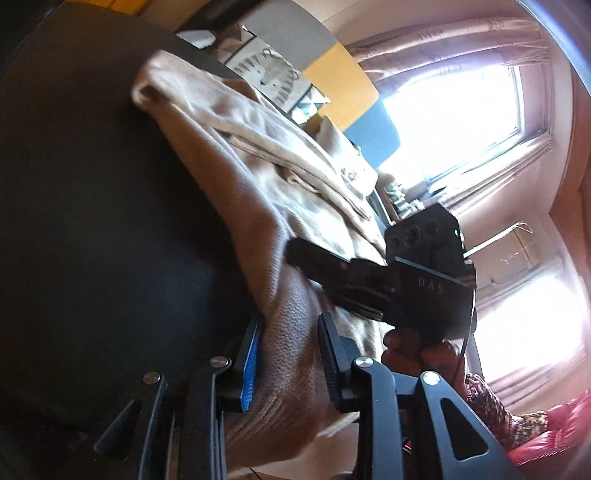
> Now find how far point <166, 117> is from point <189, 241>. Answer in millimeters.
About 98 millimeters
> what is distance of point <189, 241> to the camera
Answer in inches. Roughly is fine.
About 5 inches
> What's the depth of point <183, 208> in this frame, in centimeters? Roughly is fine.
About 14 centimeters
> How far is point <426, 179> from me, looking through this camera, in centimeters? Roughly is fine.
About 173 centimeters
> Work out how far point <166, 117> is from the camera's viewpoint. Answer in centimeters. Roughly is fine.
About 13 centimeters
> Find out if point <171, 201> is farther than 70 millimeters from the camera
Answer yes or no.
Yes
